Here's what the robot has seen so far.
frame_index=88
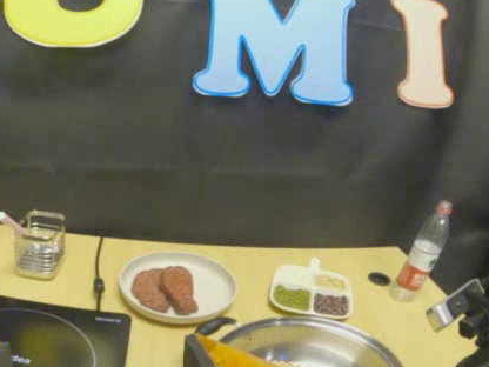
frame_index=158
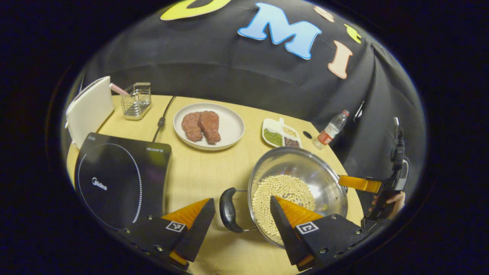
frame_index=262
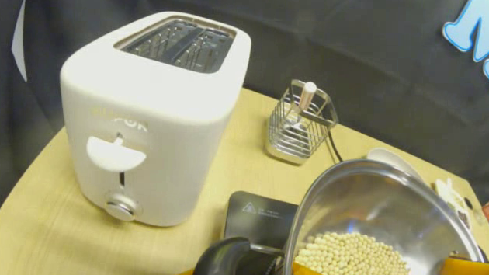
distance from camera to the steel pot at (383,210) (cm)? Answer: 23.1
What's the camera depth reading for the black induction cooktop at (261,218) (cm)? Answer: 23.0
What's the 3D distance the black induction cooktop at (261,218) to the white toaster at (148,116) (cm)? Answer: 15.8
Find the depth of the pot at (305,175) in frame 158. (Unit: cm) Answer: 29.1
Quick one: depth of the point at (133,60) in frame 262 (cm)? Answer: 15.2
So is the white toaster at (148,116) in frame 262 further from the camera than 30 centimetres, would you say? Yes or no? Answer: No.
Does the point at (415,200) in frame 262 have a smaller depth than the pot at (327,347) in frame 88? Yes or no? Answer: Yes.
